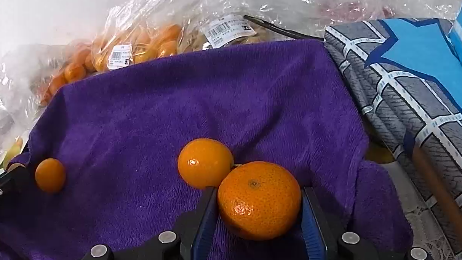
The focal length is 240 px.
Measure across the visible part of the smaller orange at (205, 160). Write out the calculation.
Actual span ≈ 3.3 cm
Opposite edges: (188, 185), (220, 141)
Span in pixels = sqrt((220 - 188)^2 + (185 - 141)^2) = 54 px
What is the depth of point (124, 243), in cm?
12.5
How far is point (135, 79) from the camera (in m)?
0.22
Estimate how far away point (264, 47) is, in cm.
19.7
